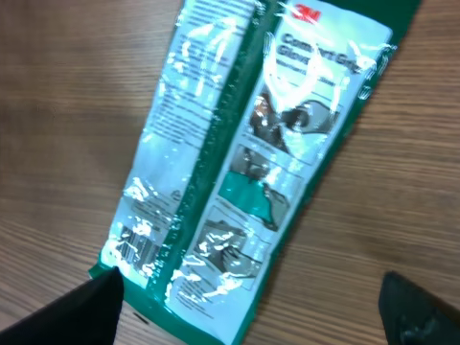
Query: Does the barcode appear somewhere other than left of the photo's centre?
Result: no
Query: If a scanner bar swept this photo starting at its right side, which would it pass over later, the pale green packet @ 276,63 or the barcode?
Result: the barcode
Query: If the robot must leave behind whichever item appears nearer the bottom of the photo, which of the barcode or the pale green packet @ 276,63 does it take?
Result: the pale green packet
